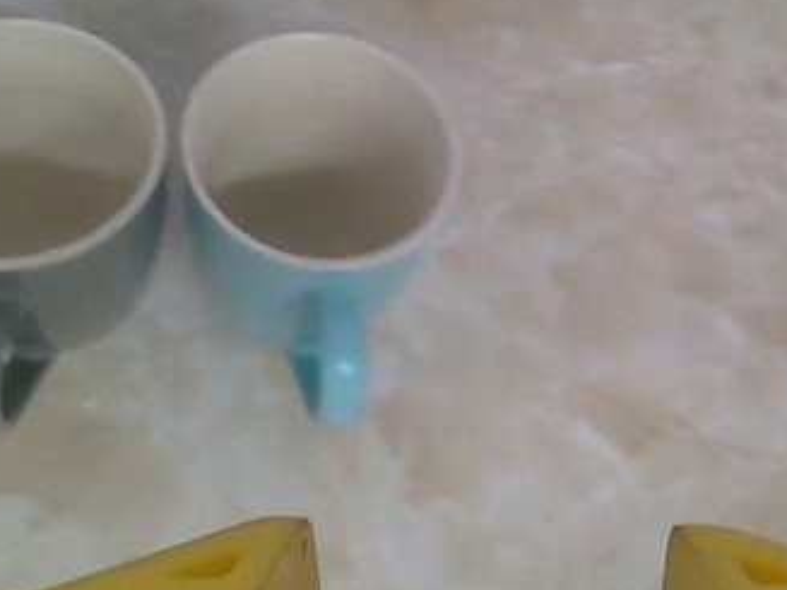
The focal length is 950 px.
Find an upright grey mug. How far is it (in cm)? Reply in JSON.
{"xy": [6, 148], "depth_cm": 30.7}
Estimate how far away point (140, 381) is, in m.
0.338
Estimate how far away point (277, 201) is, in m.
0.348
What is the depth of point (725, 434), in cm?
39.0
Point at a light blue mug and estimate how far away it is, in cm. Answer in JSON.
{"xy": [321, 155], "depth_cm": 33.0}
